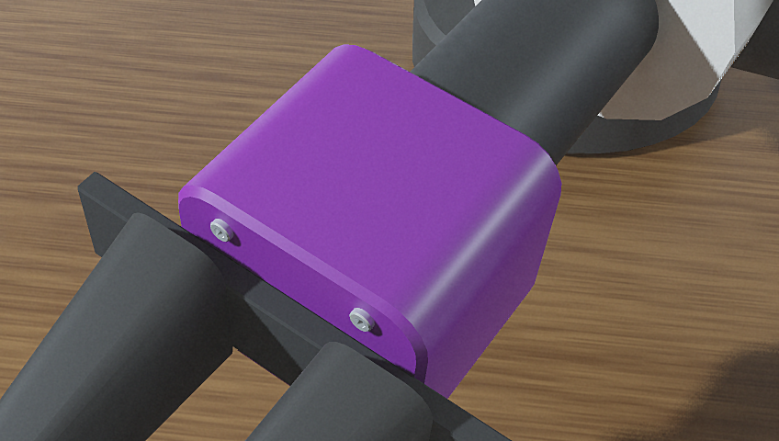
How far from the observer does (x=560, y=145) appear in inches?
10.02

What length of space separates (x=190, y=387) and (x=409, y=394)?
0.179ft

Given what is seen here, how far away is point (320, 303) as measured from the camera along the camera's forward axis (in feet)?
0.690

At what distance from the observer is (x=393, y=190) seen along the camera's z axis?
21.3cm

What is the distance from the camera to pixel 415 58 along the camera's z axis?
0.477 m

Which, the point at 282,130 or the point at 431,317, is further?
the point at 282,130

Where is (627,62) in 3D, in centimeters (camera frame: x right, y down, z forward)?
(6.0, -4.0, 27.2)

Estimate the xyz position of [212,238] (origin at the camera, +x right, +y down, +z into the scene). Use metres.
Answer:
(-0.036, 0.004, 0.220)

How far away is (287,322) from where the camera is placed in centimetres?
21.2

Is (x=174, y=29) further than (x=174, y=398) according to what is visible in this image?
Yes

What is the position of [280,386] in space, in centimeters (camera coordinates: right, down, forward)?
(-3.6, 5.4, 35.5)

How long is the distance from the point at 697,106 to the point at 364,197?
0.274m

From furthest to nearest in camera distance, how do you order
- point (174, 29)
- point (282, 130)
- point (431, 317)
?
point (174, 29)
point (282, 130)
point (431, 317)

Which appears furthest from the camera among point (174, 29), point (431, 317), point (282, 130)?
point (174, 29)

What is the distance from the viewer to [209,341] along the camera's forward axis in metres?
0.223

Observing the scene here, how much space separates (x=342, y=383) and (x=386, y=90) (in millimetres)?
66

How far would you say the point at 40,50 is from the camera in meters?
0.495

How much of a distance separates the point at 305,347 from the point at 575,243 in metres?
0.213

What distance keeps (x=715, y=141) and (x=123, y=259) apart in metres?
0.309

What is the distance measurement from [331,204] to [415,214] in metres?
0.016

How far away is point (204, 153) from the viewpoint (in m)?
0.442

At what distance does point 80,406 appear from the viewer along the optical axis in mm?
196
